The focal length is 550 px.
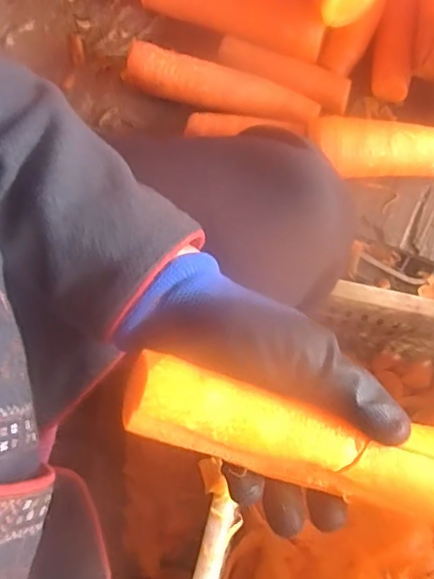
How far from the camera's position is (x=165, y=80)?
0.515 meters

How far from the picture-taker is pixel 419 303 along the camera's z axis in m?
0.481

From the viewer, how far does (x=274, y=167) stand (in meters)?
0.419

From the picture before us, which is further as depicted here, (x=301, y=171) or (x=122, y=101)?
(x=122, y=101)

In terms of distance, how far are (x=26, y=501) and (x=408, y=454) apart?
0.578 feet

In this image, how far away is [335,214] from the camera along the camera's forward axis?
1.313 feet

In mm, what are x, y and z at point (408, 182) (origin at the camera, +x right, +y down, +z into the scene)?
(181, -101, 501)

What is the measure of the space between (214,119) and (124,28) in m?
0.175

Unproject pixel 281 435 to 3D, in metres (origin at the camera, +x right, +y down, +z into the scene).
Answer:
(0.031, 0.069, 0.263)

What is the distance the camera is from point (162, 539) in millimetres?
702

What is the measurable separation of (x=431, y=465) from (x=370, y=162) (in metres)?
0.283

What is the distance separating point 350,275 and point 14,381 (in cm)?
32.8

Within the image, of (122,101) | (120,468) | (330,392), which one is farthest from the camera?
(120,468)

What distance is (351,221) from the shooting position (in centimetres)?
39.6

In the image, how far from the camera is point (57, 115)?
29.8 cm

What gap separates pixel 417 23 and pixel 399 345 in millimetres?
335

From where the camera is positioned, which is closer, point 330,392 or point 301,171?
point 330,392

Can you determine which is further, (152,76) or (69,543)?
(152,76)

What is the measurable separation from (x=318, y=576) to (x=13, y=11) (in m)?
0.658

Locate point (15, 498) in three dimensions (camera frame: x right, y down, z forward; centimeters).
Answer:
(-8.0, 8.4, 23.6)

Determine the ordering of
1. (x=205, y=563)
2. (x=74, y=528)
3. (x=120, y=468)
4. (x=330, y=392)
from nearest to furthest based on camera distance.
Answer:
(x=330, y=392), (x=74, y=528), (x=205, y=563), (x=120, y=468)

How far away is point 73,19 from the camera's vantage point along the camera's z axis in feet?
1.961

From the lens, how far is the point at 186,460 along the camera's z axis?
2.469ft
